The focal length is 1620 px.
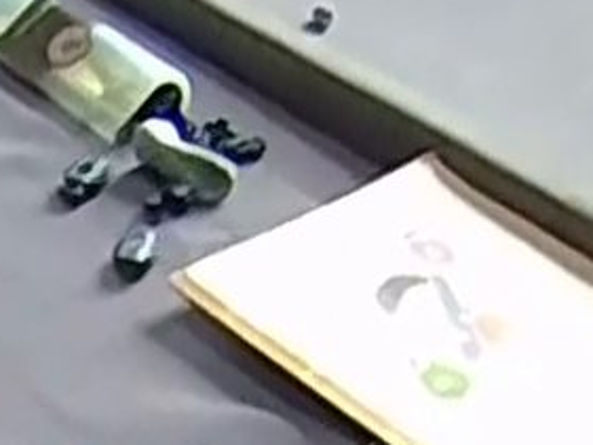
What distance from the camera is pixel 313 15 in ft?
2.61

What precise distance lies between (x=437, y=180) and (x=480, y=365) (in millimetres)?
123

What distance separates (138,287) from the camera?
0.64 m

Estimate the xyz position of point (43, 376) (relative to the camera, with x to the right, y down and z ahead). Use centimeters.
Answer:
(-9.2, 5.6, 58.3)

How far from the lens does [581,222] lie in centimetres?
65.9

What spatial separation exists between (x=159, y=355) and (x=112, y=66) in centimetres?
20.1

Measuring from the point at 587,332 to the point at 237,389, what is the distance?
13.2cm

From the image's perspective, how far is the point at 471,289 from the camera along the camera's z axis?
0.63 metres

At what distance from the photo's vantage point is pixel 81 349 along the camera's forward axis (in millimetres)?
601

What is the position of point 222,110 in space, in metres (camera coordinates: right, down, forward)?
(-0.034, -0.051, 0.741)

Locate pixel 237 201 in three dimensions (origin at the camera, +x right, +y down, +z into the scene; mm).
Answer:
(-25, -9, 695)

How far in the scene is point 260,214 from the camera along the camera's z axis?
2.245 feet

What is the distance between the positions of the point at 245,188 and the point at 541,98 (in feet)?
0.50

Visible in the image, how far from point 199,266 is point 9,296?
0.08 m

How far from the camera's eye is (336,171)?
2.341 ft

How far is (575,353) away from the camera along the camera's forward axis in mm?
597

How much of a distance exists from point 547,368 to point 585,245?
84 millimetres

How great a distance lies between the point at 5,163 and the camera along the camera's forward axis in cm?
70.9
